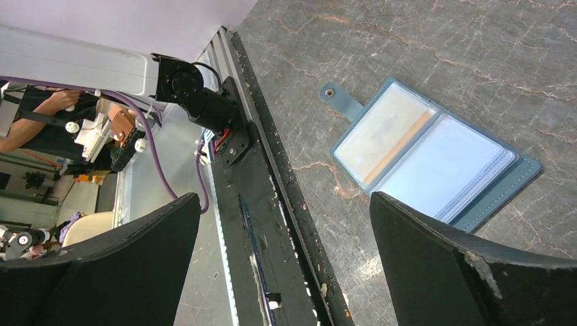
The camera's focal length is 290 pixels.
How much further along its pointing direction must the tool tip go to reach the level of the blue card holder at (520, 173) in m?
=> In the gripper's forward direction, the gap from the tips to the blue card holder at (520, 173) measures 0.042 m.
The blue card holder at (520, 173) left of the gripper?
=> no
